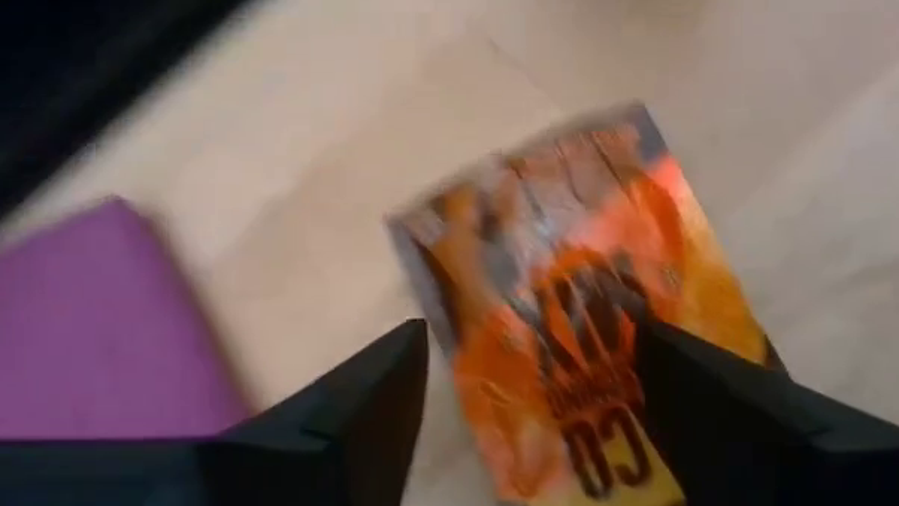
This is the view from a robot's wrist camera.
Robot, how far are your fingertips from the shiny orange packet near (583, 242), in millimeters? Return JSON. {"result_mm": 26}
